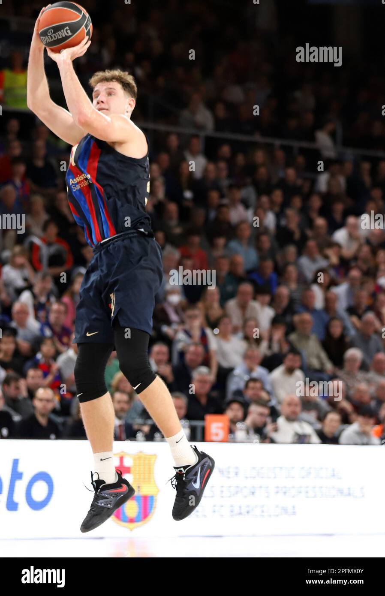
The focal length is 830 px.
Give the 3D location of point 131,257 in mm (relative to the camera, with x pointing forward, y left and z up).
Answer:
(4973, 365, 247)

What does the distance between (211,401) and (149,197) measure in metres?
3.75

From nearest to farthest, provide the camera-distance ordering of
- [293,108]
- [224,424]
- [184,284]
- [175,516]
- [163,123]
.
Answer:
[175,516]
[224,424]
[184,284]
[163,123]
[293,108]

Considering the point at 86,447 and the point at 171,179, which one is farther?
the point at 171,179

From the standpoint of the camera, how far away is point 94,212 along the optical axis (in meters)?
5.06

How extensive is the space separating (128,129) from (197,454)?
2036 mm

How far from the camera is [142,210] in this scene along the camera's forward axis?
5.15 m

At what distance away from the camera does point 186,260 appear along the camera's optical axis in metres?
11.8

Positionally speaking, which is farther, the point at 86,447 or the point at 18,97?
the point at 18,97

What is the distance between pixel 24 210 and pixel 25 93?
1.93m

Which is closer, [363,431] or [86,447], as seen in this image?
[86,447]

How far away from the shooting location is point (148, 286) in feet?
16.3

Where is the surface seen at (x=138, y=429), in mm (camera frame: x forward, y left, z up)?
(8570, 559, -1364)

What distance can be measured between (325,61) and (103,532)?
48.2 feet

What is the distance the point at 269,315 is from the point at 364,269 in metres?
2.48

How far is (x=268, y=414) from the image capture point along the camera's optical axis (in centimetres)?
959

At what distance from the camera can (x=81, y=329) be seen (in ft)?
16.4

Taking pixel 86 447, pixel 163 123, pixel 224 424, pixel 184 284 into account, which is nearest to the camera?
pixel 86 447

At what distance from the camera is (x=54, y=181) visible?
1172cm

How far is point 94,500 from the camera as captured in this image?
196 inches

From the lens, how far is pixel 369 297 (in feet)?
43.2

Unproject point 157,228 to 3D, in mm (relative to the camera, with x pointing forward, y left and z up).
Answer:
(12078, 518, 1019)
